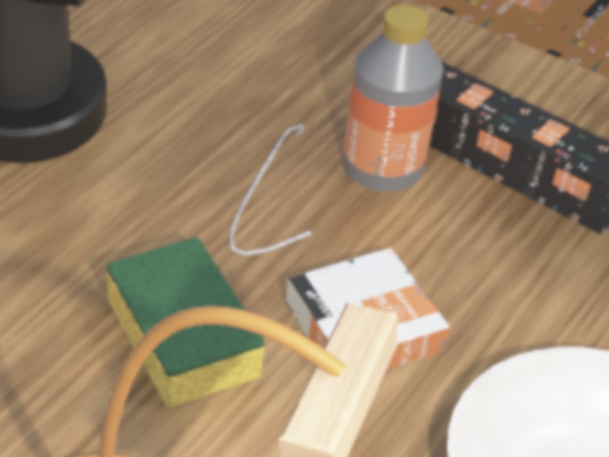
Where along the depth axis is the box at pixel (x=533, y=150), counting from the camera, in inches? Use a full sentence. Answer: Looking through the camera, the box at pixel (x=533, y=150) is about 41.1 inches away.
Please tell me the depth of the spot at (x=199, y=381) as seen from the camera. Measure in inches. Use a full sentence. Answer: Along the camera's viewing axis, the spot at (x=199, y=381) is 35.1 inches out.
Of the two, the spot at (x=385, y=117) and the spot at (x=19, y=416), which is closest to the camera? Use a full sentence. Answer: Of the spot at (x=385, y=117) and the spot at (x=19, y=416), the one in front from the camera's view is the spot at (x=19, y=416).
